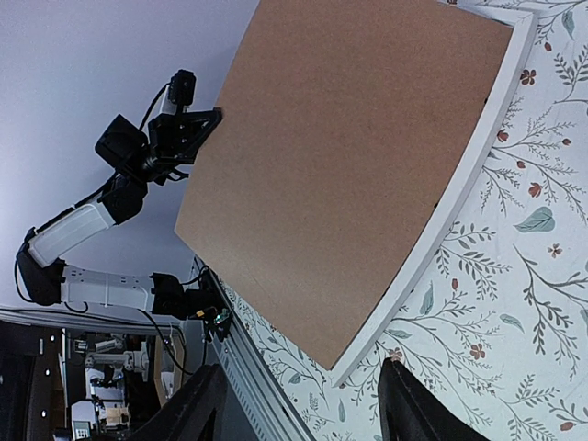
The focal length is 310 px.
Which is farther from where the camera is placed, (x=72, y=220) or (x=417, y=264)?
(x=72, y=220)

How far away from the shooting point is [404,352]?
0.27 meters

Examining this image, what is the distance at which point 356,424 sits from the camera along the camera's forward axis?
29.9 cm

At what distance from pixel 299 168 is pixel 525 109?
9.08 inches

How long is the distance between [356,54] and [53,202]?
29.08 inches

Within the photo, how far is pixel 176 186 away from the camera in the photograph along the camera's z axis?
2.452 ft

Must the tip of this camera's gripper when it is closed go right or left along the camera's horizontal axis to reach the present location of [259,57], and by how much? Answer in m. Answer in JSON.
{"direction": "left", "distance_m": 0.046}

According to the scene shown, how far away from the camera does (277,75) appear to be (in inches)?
13.28

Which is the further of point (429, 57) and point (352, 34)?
point (352, 34)

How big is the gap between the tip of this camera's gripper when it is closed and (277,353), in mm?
388

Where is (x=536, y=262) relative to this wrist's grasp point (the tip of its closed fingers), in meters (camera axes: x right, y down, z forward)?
(0.179, -0.020, 0.093)

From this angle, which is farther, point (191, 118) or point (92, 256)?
point (92, 256)

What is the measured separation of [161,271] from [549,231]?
0.86 metres

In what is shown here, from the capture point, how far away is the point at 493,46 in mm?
215

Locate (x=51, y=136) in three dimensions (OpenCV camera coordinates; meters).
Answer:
(-0.564, -0.190, 0.555)

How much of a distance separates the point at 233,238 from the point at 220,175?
0.270ft

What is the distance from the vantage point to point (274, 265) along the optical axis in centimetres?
36.1

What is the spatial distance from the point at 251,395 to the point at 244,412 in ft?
0.18

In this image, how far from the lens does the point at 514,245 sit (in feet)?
0.67

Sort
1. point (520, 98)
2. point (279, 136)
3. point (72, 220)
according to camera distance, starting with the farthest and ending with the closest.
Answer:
point (72, 220), point (279, 136), point (520, 98)

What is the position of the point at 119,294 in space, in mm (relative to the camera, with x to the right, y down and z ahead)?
(-344, 148, 536)

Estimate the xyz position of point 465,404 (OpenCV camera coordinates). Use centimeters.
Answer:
(14.4, 15.8, 20.7)

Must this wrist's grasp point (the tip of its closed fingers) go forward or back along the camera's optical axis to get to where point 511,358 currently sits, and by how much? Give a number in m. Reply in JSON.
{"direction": "forward", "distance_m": 0.093}

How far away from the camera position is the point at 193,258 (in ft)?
2.80

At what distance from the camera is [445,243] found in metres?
0.26

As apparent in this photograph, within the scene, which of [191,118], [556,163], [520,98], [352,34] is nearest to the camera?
[556,163]
